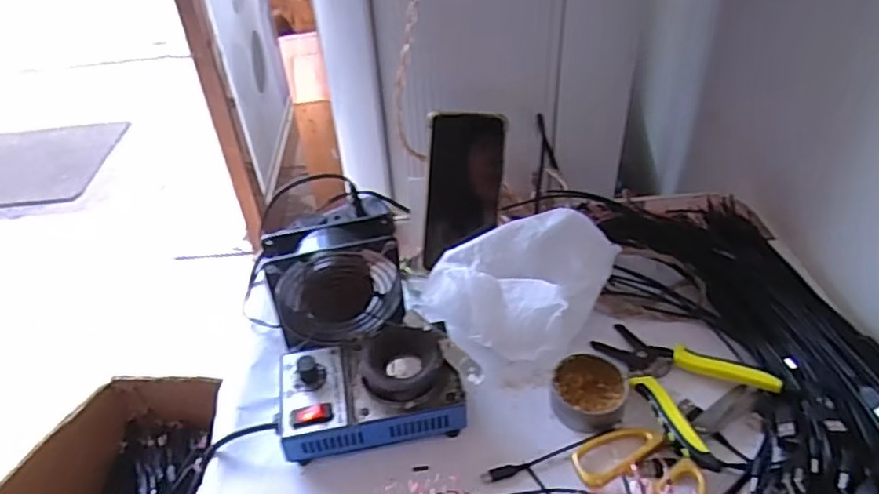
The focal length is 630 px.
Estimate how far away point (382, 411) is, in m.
0.502
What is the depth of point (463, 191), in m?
0.630
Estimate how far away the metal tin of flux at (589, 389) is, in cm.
53.9
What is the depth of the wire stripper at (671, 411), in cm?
54.2
